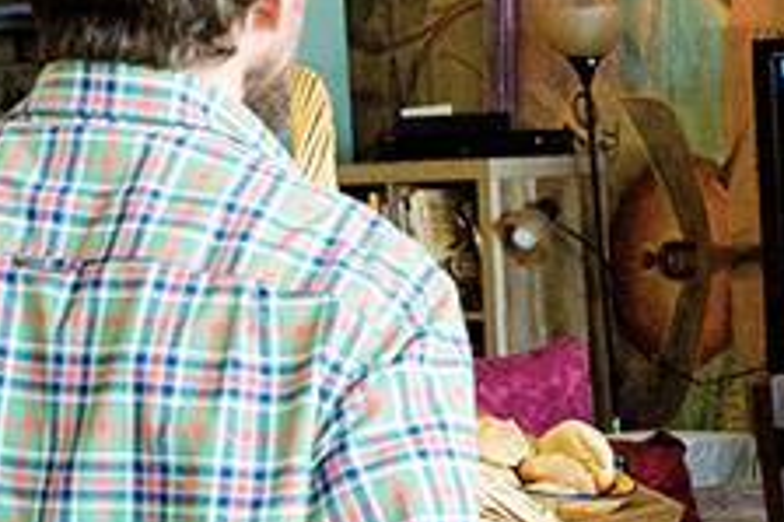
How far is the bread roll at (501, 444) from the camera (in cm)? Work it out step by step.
Edges: (479, 443), (531, 443)
True size ≈ 6.8 cm
Size in pixels = 531 − 479 = 52 px
Focal length ≈ 2770 px
Distance = focal length × true size ÷ size in pixels = 2770 × 6.8 ÷ 52 = 362.2 cm
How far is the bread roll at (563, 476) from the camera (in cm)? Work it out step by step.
Edges: (518, 472), (594, 475)
True size ≈ 10.1 cm
Size in pixels = √((594 − 518)² + (475 − 472)²) = 76 px
Distance = focal length × true size ÷ size in pixels = 2770 × 10.1 ÷ 76 = 368.1 cm
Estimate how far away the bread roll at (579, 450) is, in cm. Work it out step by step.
Edges: (537, 437), (613, 484)
True size ≈ 12.0 cm
Size in pixels = √((613 − 537)² + (484 − 437)²) = 89 px
Distance = focal length × true size ÷ size in pixels = 2770 × 12.0 ÷ 89 = 373.5 cm
